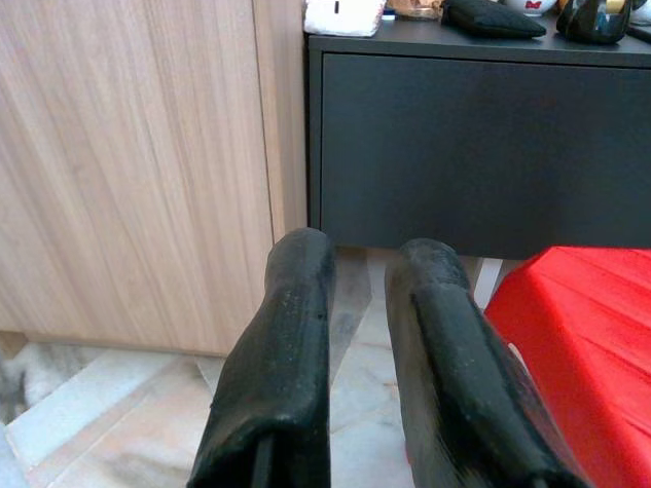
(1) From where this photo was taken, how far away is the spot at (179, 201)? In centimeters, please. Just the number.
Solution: 51
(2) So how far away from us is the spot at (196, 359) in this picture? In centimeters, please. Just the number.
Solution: 79
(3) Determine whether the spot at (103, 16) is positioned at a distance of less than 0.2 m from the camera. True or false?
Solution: false
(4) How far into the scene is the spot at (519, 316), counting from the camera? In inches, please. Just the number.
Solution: 14
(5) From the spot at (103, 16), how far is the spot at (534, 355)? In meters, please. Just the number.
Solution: 0.49
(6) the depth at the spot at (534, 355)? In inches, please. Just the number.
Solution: 13
